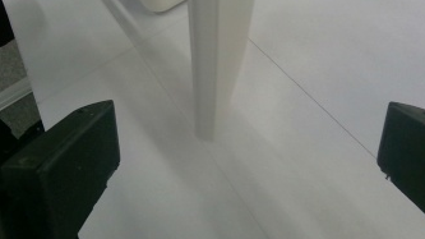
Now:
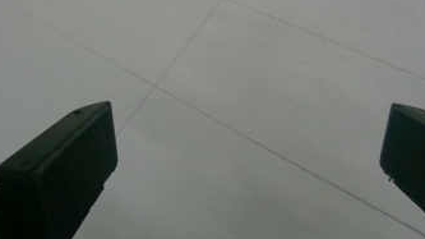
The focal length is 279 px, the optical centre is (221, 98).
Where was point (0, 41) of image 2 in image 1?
[189, 199]
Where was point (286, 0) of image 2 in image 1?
out of view
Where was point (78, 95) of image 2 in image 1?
out of view
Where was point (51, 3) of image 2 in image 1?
[254, 166]
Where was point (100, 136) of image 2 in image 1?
on the gripper
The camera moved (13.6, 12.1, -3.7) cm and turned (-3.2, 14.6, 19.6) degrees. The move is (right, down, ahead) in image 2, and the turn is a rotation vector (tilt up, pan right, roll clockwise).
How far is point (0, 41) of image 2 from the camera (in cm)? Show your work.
In image 1: (189, 199)
Lens distortion: small
With the camera's turn undone = (189, 199) rotated by (3.2, -14.6, -19.6) degrees = (151, 203)
Disparity in y = 203 − 41 = 162 px
Pixels from centre = 203 − 98 = 105 px
Depth = (focal length × move down − pixels from centre × move ahead) ÷ disparity = (279 × 12.1 − 105 × (-3.7)) ÷ 162 = (3375.9 − (-388.5)) ÷ 162 = 3764.4 ÷ 162 = 23.2 cm
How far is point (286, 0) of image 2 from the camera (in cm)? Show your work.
In image 1: out of view, so can't triangulate
Depth by eye ≈ 22.3 cm
